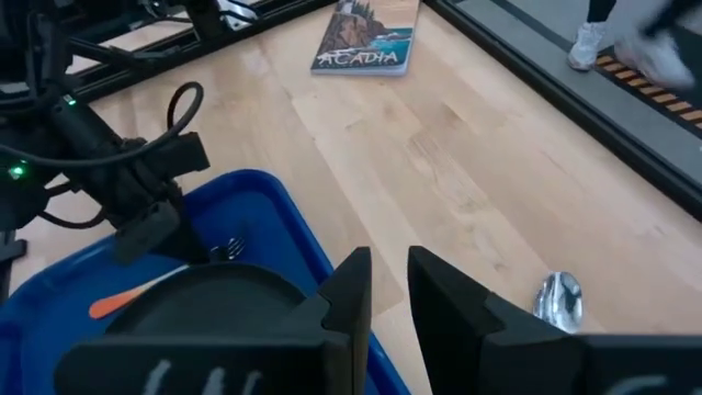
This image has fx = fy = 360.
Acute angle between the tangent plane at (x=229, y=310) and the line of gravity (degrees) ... 66
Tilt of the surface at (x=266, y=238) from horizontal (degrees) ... 1
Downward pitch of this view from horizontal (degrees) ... 56
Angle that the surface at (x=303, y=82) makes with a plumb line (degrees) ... 90
